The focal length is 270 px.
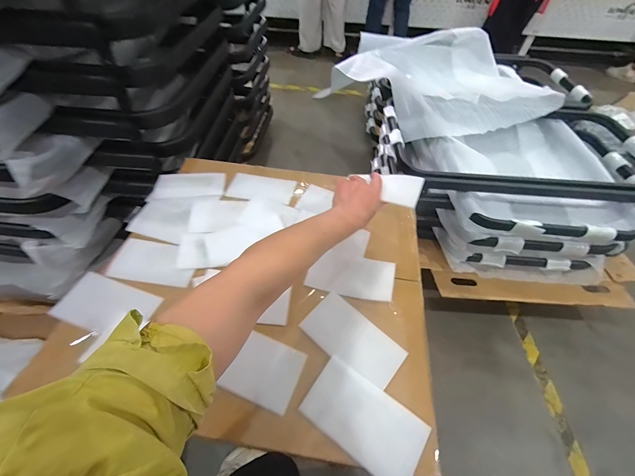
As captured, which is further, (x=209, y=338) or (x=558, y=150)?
(x=558, y=150)

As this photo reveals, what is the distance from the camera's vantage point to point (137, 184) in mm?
722

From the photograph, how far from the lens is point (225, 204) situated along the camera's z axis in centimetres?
57.0

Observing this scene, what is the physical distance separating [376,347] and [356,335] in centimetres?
3.2

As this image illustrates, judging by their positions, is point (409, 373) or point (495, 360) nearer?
point (409, 373)

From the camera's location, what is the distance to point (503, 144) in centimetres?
120.0

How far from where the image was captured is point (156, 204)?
0.554m

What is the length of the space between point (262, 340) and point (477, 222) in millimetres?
760

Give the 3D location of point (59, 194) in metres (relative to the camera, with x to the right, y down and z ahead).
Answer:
(-0.560, -0.095, 0.594)

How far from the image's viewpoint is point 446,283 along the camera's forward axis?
3.157ft

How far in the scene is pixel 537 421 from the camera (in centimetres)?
84.7

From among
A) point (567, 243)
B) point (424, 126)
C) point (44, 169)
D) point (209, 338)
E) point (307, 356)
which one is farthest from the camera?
point (424, 126)

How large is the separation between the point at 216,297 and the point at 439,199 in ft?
2.944

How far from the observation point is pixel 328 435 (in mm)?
327

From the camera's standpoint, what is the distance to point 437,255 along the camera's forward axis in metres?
1.068

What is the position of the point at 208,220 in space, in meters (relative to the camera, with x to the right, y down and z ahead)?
(-0.212, -0.034, 0.532)

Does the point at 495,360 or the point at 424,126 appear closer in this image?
the point at 495,360

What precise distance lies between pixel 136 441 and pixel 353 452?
0.254 metres

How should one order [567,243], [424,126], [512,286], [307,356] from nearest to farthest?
[307,356] → [567,243] → [512,286] → [424,126]

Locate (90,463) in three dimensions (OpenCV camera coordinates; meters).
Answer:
(-0.113, 0.113, 0.137)

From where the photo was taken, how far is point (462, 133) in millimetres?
1154

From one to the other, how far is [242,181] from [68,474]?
0.545 metres

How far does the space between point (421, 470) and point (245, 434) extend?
20.8cm
